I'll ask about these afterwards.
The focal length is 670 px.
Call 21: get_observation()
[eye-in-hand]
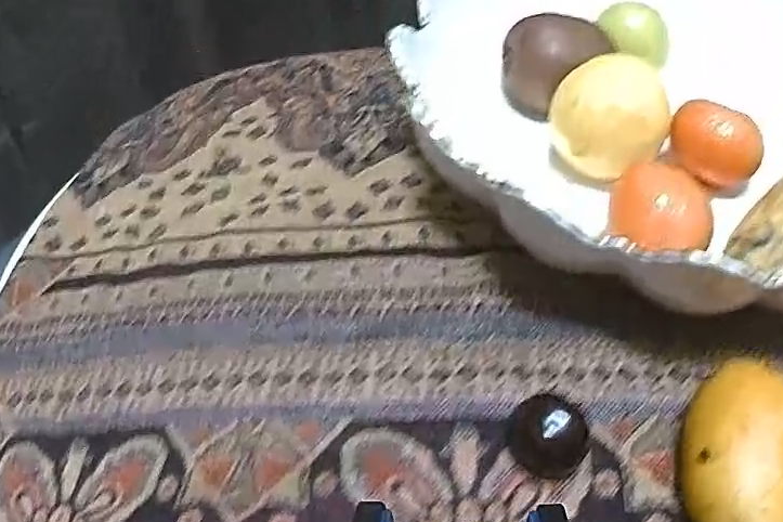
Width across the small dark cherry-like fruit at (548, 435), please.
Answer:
About 1.1 inches
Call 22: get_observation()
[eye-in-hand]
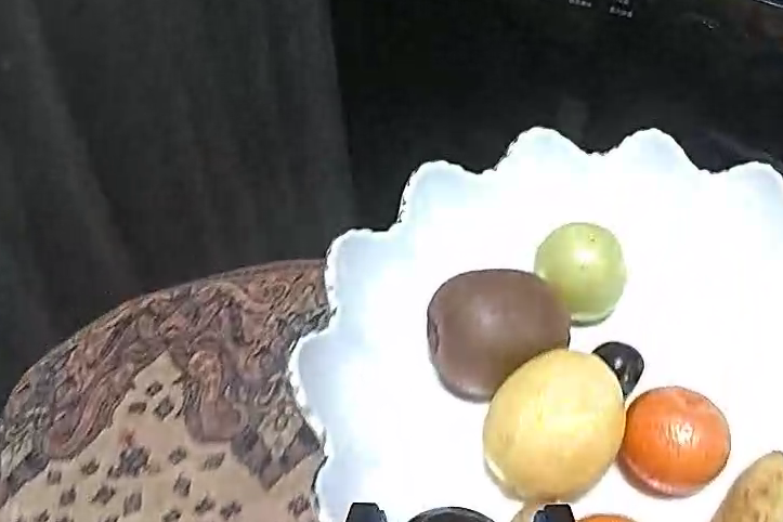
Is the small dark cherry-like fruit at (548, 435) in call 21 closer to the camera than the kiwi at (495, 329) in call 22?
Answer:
Yes
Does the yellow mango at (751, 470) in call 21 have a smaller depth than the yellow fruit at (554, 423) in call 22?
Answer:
Yes
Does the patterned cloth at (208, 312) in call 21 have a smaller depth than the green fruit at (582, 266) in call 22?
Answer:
Yes
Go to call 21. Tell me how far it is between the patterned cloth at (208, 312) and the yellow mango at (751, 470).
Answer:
About 8.5 inches
